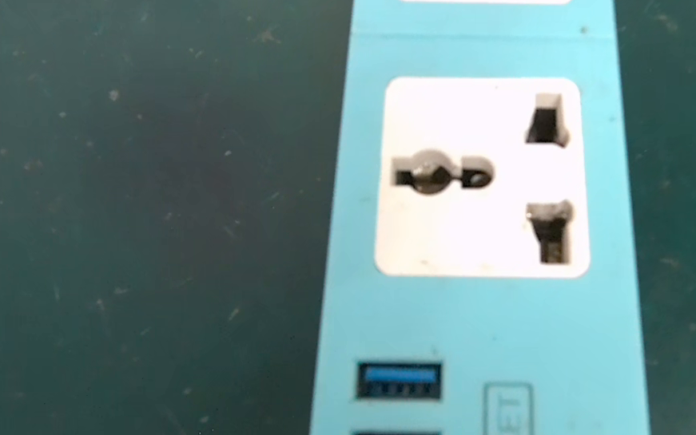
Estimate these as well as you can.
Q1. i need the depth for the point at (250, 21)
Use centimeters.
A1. 14.9 centimeters

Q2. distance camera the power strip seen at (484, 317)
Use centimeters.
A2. 7.7 centimeters

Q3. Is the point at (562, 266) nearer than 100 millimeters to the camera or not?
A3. Yes

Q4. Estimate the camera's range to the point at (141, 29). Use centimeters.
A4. 15.9 centimeters

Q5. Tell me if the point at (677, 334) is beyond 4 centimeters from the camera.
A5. Yes

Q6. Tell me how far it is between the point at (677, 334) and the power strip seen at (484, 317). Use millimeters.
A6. 46 millimeters

